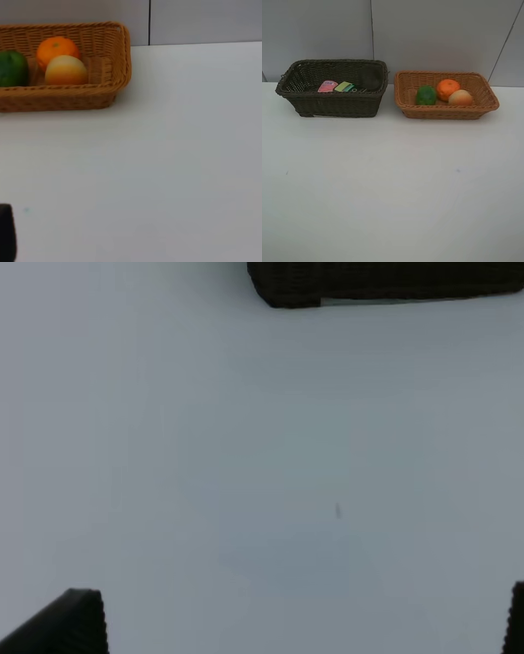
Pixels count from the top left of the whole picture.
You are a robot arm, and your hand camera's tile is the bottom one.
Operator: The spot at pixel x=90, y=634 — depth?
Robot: 0.098 m from the camera.
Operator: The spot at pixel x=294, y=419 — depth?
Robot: 0.312 m from the camera.
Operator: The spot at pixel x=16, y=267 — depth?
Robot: 0.378 m from the camera.
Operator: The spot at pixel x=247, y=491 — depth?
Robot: 0.292 m from the camera.
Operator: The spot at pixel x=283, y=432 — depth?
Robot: 0.308 m from the camera.
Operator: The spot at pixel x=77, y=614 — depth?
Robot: 0.100 m from the camera.
